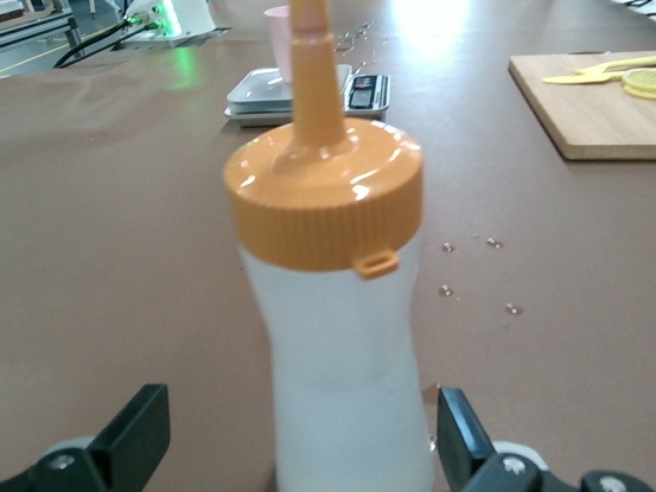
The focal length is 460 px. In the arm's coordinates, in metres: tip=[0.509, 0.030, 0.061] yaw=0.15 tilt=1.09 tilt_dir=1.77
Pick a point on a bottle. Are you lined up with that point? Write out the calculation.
Bottle: at (325, 189)
Spot straight below the gripper: (307, 396)
Error right in the image ~ 0.015 m
Error up in the image ~ -0.011 m (measured in the arm's xy plane; from this camera angle, the point appears above the landing spot)
Image right, in the arm's axes = (cos(yaw), sin(yaw)) = (cos(0.15), sin(0.15)) = (0.989, 0.149)
Image up, in the arm's axes = (-sin(yaw), cos(yaw)) = (-0.149, 0.989)
Move = error right * image right + error up * image up = 0.015 * (0.989, 0.149) + (-0.011) * (-0.149, 0.989) = (0.016, -0.009) m
New position = tip + move = (0.509, 0.030) + (0.016, -0.009) = (0.525, 0.021) m
Distance to move = sqrt(0.016**2 + (-0.009)**2) = 0.018 m
Lined up (within 0.02 m)? 0.018 < 0.02, so yes
